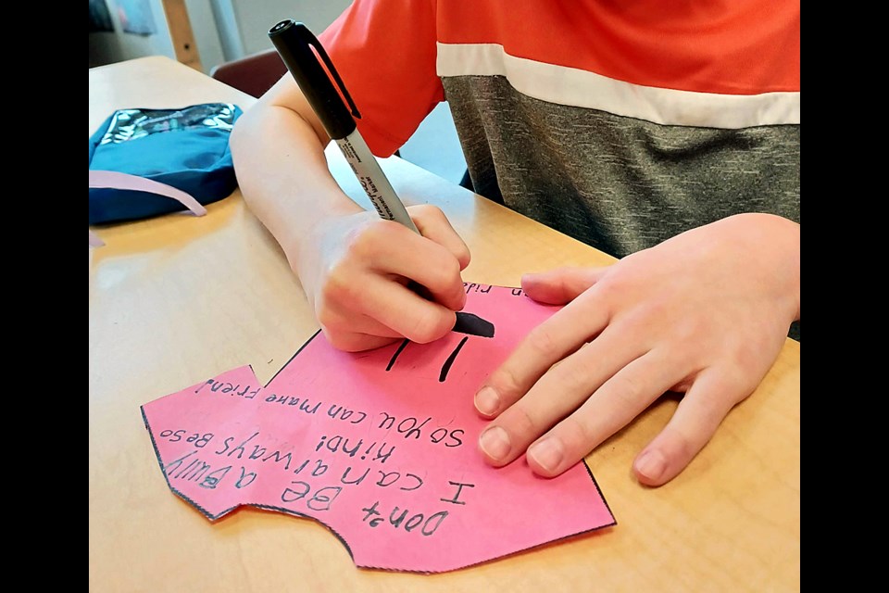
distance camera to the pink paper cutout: 31 centimetres
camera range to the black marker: 31 centimetres
